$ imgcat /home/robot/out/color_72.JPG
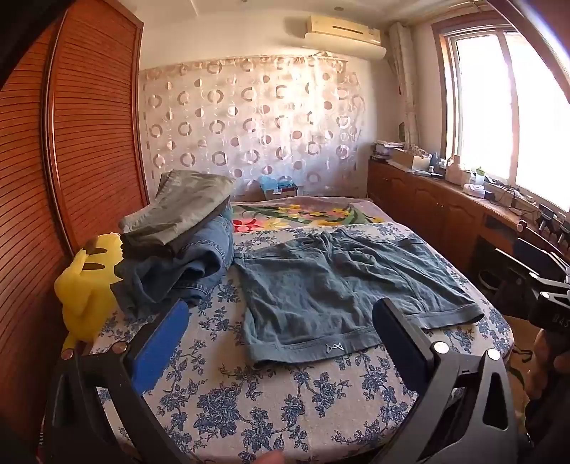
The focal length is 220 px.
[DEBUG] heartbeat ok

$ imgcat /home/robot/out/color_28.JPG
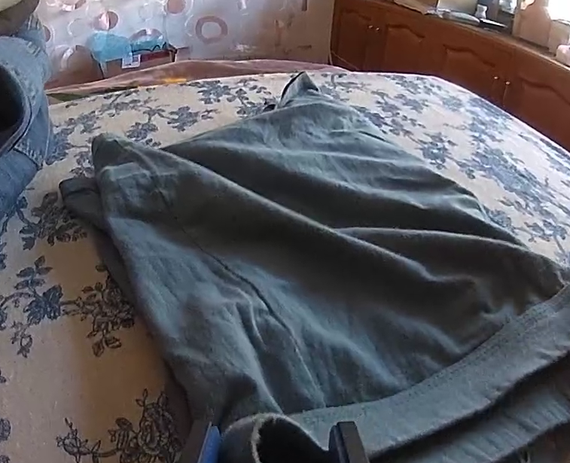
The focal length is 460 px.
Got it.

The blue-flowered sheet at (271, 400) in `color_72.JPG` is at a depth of 189 millimeters.
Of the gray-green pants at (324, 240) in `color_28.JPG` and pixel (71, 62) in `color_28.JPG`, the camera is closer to the gray-green pants at (324, 240) in `color_28.JPG`.
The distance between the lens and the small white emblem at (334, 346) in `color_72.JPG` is 242 millimeters.
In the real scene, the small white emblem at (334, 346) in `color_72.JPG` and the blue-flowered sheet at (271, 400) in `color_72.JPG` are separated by 100 millimeters, point to point.
